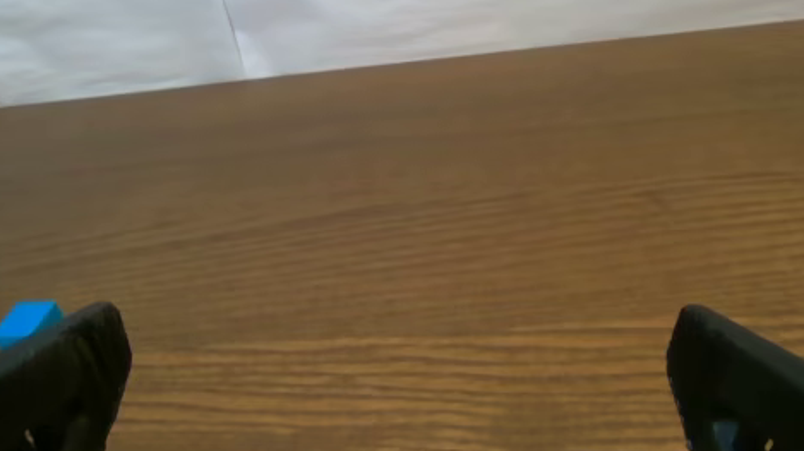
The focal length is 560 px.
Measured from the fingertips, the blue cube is 32 centimeters away.
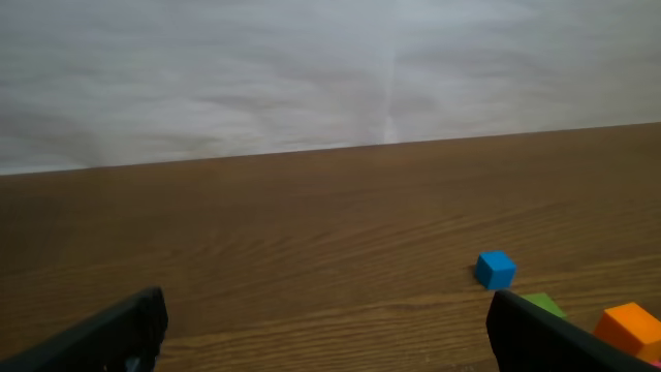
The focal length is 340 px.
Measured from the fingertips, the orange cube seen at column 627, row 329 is 26 centimeters away.
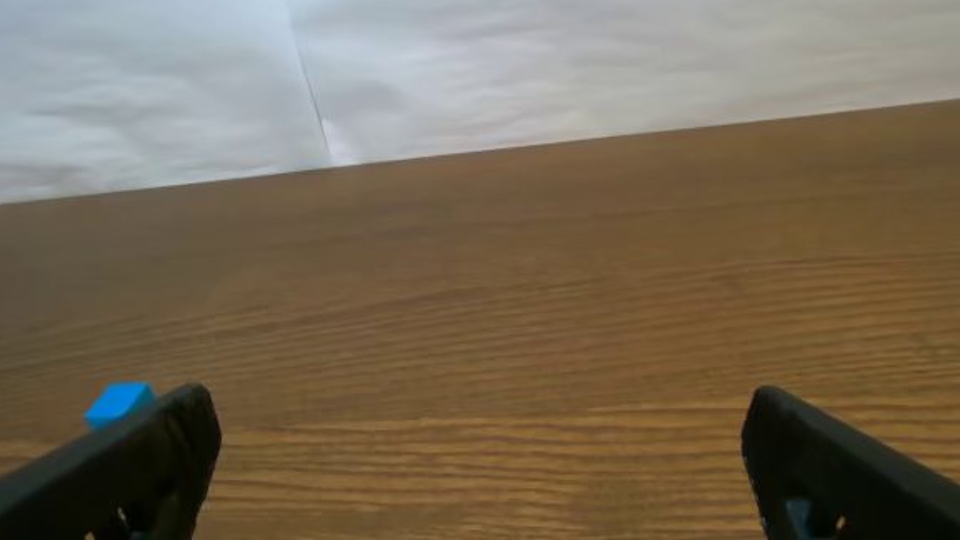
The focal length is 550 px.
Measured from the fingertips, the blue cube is 33 centimeters away.
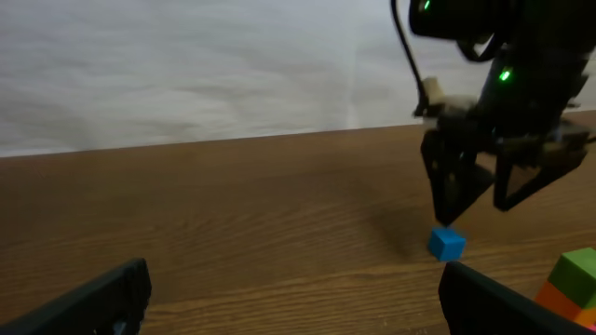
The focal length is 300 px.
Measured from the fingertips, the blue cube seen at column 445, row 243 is 29 centimeters away.
